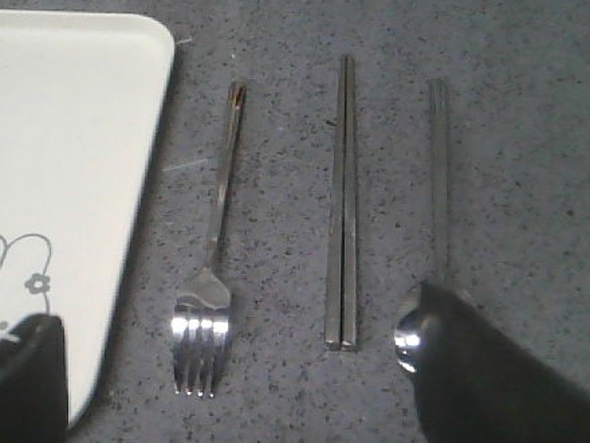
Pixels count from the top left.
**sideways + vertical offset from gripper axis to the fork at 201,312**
Left by 0.7 inches, down by 3.5 inches.

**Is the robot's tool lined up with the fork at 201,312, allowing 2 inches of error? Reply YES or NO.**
NO.

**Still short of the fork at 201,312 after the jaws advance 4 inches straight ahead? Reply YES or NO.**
YES.

